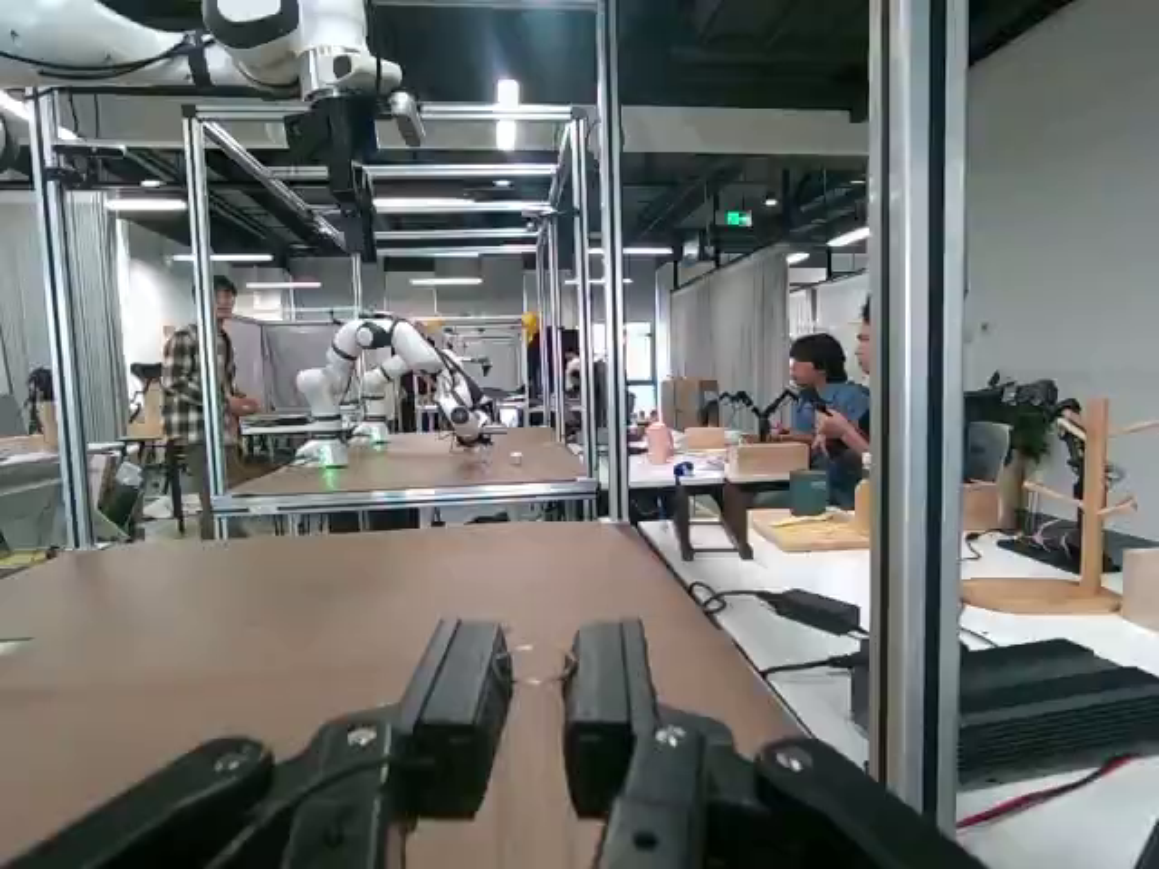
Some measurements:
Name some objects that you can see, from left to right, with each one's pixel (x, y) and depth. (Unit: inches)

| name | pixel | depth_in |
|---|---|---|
| wooden box | [35, 442] | 159.1 |
| cardboard box | [147, 424] | 199.9 |
| pink cup | [658, 437] | 109.8 |
| cardboard box | [681, 399] | 247.4 |
| wooden box | [694, 439] | 114.6 |
| wooden box | [754, 458] | 96.3 |
| dark green cup | [808, 489] | 61.9 |
| black power adapter | [821, 612] | 36.3 |
| wooden tray | [837, 531] | 55.7 |
| wooden box | [980, 509] | 57.0 |
| wooden mug rack | [1087, 594] | 39.3 |

